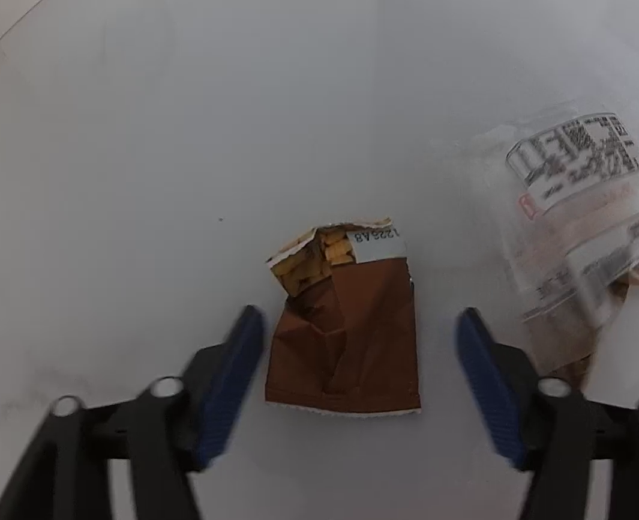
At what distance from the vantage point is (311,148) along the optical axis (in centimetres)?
15.2

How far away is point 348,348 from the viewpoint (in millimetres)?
110

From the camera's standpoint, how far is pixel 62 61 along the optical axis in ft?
0.643

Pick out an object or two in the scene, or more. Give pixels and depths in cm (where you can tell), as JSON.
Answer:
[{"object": "torn brown snack wrapper", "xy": [348, 340], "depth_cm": 11.0}, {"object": "clear plastic bag", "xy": [588, 220]}, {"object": "white marble table", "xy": [305, 75], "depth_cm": 16.4}]

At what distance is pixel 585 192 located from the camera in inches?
3.50

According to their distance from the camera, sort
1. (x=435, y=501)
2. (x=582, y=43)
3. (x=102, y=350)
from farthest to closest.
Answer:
(x=582, y=43) → (x=102, y=350) → (x=435, y=501)

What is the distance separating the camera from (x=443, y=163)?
5.67 inches

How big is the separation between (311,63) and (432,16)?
0.080 metres

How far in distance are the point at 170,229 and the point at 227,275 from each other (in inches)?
1.34

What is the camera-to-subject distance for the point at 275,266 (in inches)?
4.64

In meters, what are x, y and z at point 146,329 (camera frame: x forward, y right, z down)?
(0.136, -0.070, 0.029)

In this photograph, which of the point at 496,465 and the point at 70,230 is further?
the point at 70,230

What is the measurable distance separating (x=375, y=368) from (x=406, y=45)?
157 millimetres

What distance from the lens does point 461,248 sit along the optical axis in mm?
134

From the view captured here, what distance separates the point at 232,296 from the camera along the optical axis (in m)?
0.137

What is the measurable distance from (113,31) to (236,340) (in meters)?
0.242

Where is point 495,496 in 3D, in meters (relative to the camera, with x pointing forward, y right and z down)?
(0.106, 0.062, 0.091)

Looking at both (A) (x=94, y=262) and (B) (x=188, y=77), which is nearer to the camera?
(A) (x=94, y=262)
